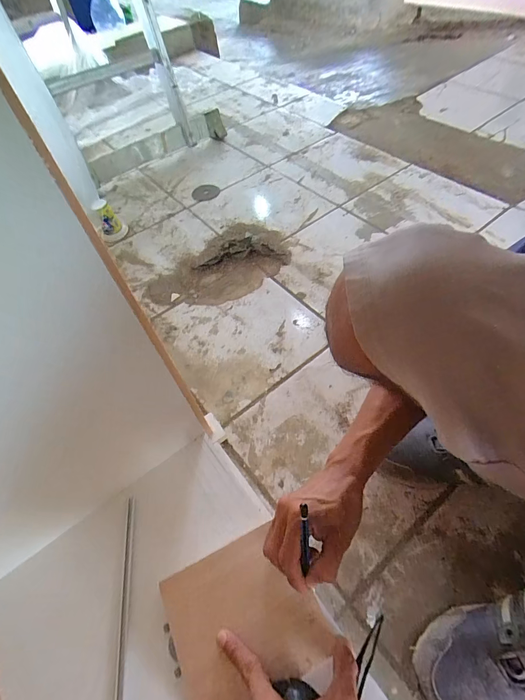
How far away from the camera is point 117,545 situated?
42.5cm

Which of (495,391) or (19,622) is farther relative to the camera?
(19,622)

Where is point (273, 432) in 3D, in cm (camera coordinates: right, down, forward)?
(1.8, 13.7, 56.3)

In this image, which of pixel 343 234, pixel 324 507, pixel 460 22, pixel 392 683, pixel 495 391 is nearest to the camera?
pixel 495 391

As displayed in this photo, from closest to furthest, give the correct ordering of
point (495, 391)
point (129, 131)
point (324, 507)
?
point (495, 391) < point (324, 507) < point (129, 131)

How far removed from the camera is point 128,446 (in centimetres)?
44.4

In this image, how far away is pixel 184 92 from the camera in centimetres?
124.9

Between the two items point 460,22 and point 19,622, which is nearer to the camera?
point 19,622

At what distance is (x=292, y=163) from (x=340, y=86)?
717mm

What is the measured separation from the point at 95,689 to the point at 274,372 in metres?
0.457

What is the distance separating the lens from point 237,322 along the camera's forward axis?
0.694 m

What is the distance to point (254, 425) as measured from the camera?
1.867 feet

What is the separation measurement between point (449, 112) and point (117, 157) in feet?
3.517

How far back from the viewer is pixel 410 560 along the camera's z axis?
455 millimetres

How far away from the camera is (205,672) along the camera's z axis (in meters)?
0.323

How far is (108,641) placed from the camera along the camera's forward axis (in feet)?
1.229

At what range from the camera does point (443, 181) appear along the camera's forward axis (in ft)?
2.931

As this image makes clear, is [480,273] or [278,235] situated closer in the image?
[480,273]

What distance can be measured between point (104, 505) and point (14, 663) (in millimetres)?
161

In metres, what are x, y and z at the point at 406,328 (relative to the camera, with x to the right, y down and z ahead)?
(0.085, -0.013, 0.198)

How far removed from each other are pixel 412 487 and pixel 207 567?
1.025 feet

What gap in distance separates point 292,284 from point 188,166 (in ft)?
1.915

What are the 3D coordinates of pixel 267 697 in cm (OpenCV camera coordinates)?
(0.4, 29.1, 28.2)
